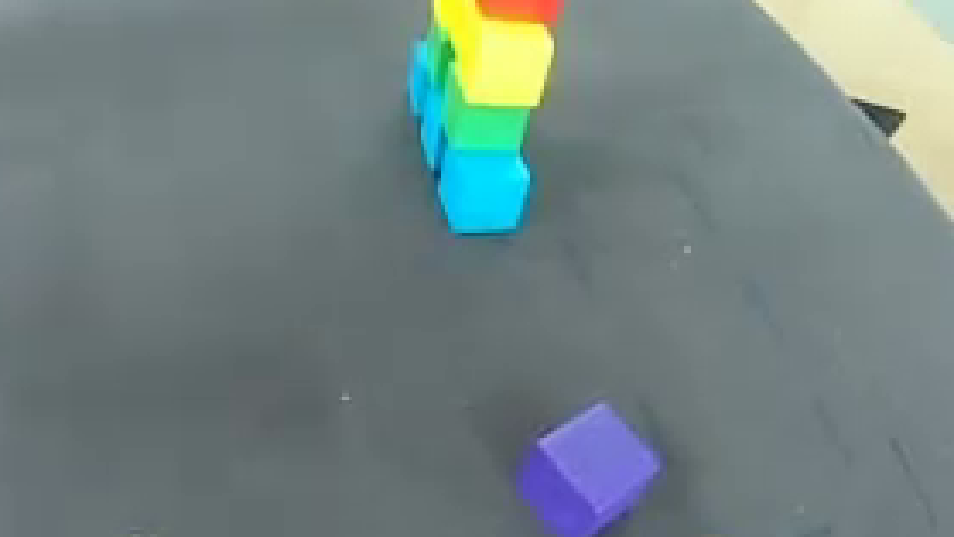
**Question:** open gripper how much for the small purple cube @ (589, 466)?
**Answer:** 40mm.

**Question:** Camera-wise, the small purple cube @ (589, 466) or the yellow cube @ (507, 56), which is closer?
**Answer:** The small purple cube.

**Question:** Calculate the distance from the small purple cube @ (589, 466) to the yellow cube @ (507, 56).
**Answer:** 156mm.

